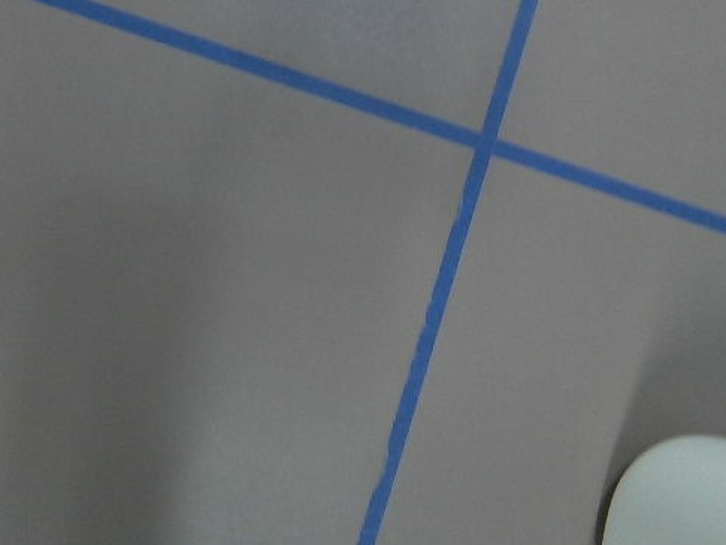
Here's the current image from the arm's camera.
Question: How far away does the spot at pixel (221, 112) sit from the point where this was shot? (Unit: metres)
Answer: Approximately 0.38m

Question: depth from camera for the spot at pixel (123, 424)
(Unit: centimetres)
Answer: Approximately 37cm

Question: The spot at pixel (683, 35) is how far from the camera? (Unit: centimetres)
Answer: Approximately 42cm

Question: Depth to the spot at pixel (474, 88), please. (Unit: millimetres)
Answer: Approximately 399mm

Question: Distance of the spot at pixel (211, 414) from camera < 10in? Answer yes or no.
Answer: No

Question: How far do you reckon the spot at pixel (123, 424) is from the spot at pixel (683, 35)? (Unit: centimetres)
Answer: Approximately 39cm

